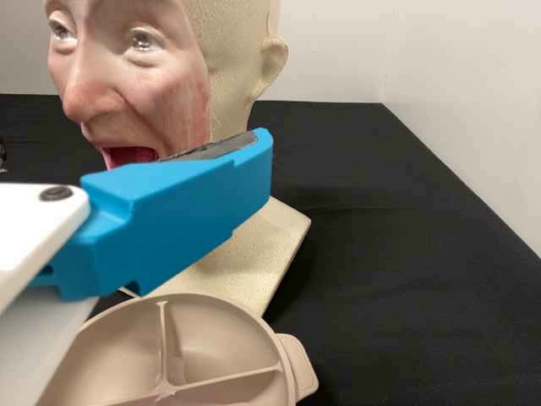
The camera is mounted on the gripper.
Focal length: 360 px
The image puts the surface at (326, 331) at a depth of 34.8 centimeters.
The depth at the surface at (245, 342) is 30.1 centimeters.
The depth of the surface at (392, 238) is 46.8 centimeters.
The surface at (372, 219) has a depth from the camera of 50.0 centimeters.
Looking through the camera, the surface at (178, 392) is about 25.8 centimeters away.
